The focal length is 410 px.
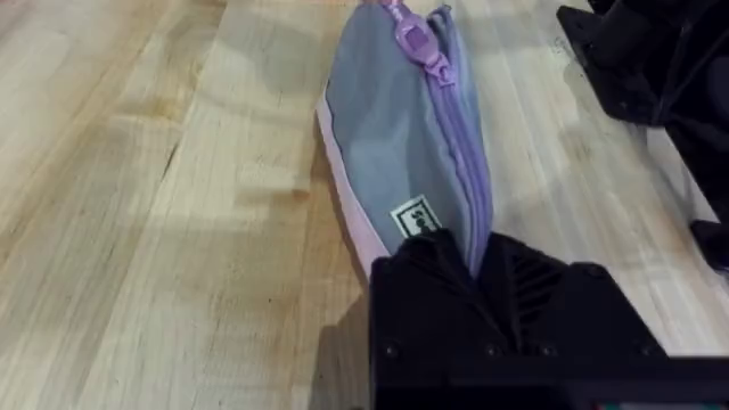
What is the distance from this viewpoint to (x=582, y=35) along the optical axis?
49.2 centimetres

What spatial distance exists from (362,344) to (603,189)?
255 mm

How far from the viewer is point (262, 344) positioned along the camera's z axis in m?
0.214

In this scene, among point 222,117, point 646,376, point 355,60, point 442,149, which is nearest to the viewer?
point 646,376

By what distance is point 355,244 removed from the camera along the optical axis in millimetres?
236

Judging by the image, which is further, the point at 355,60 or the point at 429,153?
the point at 355,60

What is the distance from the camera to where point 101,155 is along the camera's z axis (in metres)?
0.256

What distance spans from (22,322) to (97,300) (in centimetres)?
3.1

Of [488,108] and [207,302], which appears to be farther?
[488,108]

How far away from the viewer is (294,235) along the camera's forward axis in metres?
0.256

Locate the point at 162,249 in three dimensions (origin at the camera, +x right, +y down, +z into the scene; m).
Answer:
(-0.110, 0.023, 0.230)

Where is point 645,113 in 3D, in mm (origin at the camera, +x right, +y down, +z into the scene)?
(288, -97, 420)

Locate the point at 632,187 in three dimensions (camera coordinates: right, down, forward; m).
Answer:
(0.237, -0.019, 0.362)

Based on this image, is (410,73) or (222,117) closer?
(410,73)

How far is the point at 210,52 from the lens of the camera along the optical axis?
0.333m

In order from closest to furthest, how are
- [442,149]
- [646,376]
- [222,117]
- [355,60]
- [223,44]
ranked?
[646,376] → [442,149] → [355,60] → [222,117] → [223,44]

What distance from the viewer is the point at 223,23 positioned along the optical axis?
0.360 metres

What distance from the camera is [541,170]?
13.65 inches

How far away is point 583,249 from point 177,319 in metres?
0.275

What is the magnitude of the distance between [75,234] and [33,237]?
0.019m

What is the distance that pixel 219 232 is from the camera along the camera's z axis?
0.244 m

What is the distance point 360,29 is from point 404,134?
88 mm

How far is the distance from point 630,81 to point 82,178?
504mm
